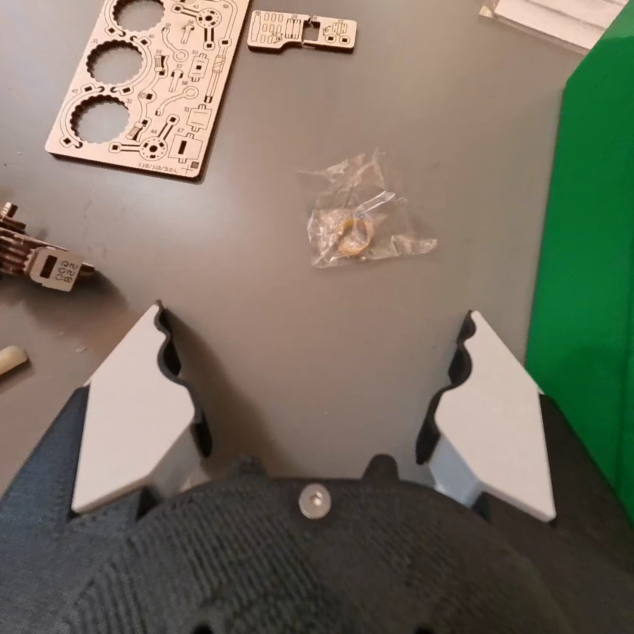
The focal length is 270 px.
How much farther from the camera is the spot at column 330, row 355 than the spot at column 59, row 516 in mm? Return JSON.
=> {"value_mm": 87}
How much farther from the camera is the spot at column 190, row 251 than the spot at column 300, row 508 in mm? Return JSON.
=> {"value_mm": 97}
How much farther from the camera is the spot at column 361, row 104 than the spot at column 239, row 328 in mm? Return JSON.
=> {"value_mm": 25}
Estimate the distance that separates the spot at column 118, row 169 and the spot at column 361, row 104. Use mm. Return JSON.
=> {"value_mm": 151}
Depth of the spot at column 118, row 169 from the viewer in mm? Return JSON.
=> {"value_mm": 155}
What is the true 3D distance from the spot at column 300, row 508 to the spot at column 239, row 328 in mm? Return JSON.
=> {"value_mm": 102}
